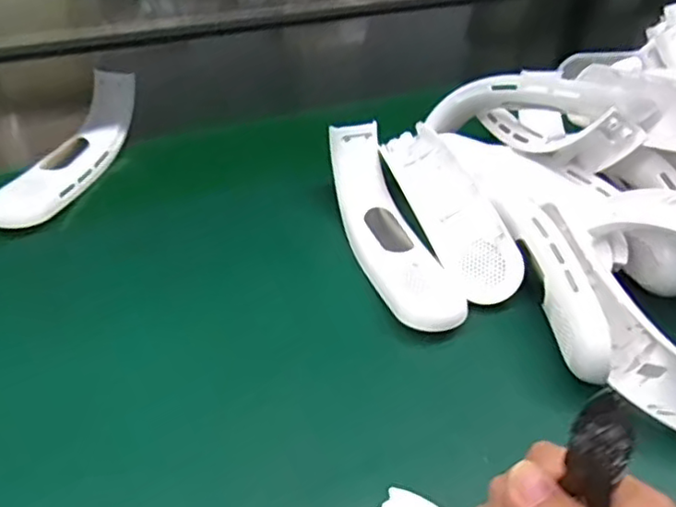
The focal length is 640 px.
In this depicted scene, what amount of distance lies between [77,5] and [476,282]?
1.66 m

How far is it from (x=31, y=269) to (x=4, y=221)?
3.10 inches

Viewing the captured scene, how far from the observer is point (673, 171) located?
490 millimetres

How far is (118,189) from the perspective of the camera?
2.109 ft

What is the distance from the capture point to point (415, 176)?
0.52 m

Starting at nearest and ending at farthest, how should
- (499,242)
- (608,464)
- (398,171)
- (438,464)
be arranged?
1. (608,464)
2. (438,464)
3. (499,242)
4. (398,171)

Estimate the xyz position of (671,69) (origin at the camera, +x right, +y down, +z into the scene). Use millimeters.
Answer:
(304, -168, 590)

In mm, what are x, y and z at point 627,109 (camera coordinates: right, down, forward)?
(214, -107, 478)

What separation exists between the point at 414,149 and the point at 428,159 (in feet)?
0.07

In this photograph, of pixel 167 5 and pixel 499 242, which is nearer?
pixel 499 242

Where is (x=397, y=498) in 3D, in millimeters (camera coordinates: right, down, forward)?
(30, 125, 329)

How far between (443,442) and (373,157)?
258mm

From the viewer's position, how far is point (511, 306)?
458mm

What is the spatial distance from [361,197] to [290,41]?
7.631ft

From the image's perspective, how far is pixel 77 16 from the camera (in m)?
1.74

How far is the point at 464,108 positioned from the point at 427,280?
0.20 meters

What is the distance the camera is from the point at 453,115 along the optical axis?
586 millimetres

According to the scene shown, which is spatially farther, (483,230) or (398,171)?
(398,171)

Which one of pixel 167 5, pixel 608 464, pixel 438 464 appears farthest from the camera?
pixel 167 5

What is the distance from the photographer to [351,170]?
1.753ft

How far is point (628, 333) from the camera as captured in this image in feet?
1.33

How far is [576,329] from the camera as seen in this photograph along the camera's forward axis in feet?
1.33

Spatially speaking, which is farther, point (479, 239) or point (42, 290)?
point (42, 290)
